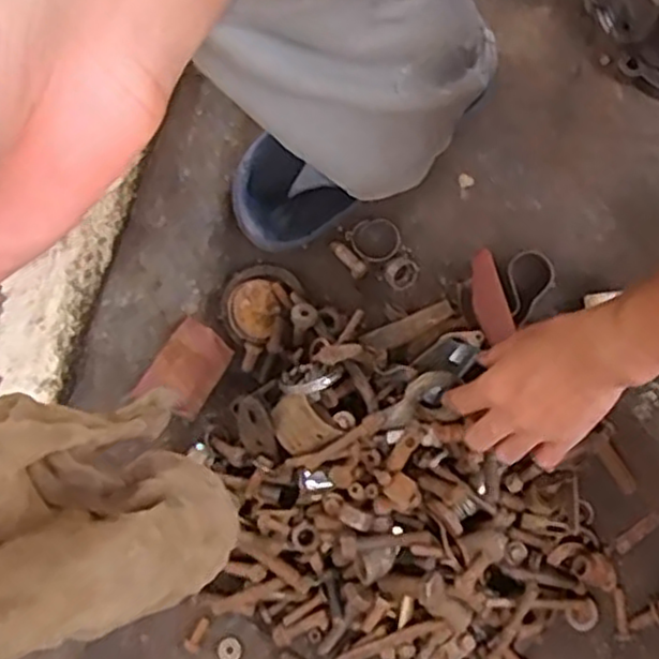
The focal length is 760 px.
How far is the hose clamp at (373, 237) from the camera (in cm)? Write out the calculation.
Endpoints: (346, 237), (401, 237)
Real size ≈ 4.9 cm
Size in the image = 401 - 346 = 55 px
Distance from the camera = focal length * real size / size in the image = 760 * 4.9 / 55 = 67.7 cm
